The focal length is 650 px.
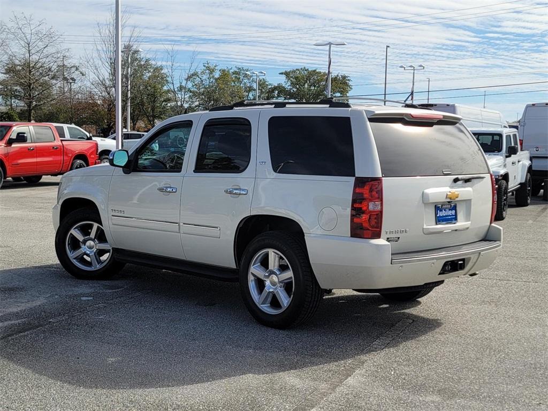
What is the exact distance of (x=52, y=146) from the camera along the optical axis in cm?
1919

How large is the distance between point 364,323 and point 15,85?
34.1 m

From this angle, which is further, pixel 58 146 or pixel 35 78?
pixel 35 78

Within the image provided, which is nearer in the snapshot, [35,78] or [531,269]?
[531,269]

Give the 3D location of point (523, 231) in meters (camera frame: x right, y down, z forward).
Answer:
(4.59, 0.48, 11.97)

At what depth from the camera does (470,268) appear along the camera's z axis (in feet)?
18.6

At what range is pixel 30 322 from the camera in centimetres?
565

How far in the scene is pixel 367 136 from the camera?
17.0 ft

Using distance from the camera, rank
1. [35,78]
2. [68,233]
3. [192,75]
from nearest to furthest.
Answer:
[68,233] < [35,78] < [192,75]

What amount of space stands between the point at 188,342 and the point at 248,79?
62484 mm

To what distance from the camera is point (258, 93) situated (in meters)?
72.1

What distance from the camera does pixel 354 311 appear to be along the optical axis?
243 inches

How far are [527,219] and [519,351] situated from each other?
9.63 metres

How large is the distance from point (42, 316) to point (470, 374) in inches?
146

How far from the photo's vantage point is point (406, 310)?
6.23 m

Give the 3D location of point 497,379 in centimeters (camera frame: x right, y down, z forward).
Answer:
(152, 118, 441)

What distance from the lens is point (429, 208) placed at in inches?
209

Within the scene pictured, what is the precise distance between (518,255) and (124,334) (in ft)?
20.4

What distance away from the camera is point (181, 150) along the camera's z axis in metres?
6.49

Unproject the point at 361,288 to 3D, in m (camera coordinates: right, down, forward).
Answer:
(0.71, 0.67, 5.24)

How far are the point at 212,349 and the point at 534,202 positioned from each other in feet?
49.9

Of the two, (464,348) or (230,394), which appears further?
(464,348)

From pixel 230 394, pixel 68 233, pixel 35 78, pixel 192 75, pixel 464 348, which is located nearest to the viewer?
pixel 230 394
